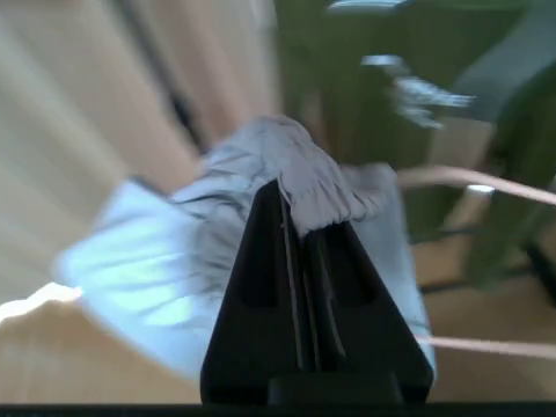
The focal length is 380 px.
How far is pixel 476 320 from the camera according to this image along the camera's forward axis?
41.41 inches

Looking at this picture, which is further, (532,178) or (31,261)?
(31,261)

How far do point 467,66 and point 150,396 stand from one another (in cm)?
127.3

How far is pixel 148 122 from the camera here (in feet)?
2.631

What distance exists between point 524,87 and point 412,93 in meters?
0.137

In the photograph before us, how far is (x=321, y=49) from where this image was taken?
1.795 feet

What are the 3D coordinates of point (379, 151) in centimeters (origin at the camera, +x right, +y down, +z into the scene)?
(17.2, -9.9, 65.6)

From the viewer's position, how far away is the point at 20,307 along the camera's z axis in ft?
4.732

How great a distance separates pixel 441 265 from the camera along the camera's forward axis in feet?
3.767

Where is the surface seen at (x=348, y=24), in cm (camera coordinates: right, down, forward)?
(8.9, -23.7, 48.6)

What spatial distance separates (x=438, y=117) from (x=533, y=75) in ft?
0.444

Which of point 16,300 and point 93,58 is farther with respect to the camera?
point 16,300

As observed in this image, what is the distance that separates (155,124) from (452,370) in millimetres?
962

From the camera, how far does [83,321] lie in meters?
1.403

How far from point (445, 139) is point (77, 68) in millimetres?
608

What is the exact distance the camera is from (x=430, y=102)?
502 mm

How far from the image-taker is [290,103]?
0.699 m

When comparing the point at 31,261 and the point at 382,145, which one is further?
the point at 31,261

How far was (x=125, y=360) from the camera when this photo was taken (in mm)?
1297

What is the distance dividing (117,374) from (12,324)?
1.866ft

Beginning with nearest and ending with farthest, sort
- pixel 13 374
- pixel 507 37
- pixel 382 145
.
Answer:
pixel 507 37
pixel 382 145
pixel 13 374

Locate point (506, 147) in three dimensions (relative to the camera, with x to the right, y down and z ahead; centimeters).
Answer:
(28.3, -7.6, 47.6)

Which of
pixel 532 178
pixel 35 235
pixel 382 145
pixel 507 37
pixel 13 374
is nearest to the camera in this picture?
pixel 507 37
